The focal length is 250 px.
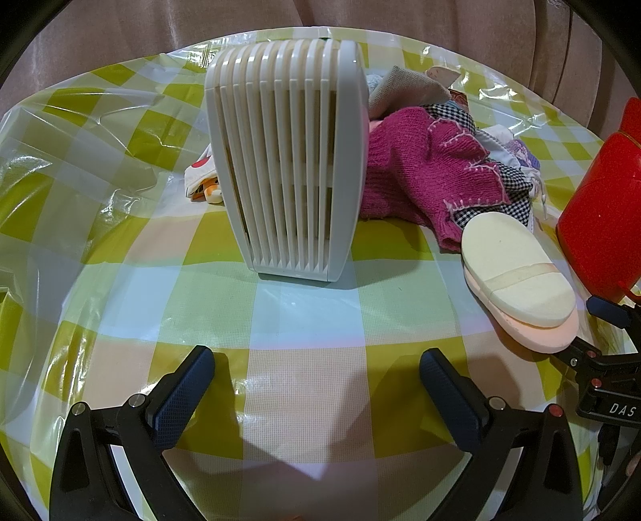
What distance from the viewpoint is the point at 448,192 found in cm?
15.2

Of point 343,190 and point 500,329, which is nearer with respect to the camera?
point 343,190

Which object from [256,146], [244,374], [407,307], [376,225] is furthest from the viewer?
[376,225]

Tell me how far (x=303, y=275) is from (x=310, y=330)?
32mm

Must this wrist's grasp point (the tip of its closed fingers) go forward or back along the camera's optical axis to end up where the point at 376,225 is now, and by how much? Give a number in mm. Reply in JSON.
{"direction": "forward", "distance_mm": 43}

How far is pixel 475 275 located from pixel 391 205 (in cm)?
8.0

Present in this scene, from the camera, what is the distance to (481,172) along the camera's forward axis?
14.0cm

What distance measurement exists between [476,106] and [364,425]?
43.7cm

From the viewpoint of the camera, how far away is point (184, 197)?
200mm

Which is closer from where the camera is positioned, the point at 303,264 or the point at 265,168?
the point at 265,168

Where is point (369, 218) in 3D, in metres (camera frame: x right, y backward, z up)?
(0.039, -0.180, 0.041)

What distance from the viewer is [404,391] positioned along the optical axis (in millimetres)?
102

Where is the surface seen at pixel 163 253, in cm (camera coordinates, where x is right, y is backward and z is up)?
(-11.2, -15.6, 1.5)

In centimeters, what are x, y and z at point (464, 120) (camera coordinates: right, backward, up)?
(12.3, -14.9, 12.7)

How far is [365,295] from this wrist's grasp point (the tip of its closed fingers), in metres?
0.04

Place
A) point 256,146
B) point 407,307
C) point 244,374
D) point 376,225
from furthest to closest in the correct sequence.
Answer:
1. point 376,225
2. point 407,307
3. point 244,374
4. point 256,146

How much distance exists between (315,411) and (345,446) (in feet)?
0.07

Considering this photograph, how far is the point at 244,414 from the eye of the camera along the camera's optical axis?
3.74 inches

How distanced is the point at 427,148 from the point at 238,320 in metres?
0.17

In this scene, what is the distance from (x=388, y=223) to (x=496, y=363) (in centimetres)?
12.1

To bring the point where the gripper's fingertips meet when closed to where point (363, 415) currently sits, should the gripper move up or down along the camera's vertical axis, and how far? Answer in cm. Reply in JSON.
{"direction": "down", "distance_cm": 2.8}

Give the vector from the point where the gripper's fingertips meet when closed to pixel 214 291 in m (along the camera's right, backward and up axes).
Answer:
(-0.060, -0.007, 0.024)

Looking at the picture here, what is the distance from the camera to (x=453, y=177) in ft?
0.49

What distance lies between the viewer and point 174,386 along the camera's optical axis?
0.07 m

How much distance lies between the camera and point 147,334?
0.12 meters

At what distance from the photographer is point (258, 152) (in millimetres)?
86

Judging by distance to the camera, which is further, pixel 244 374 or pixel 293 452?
pixel 244 374
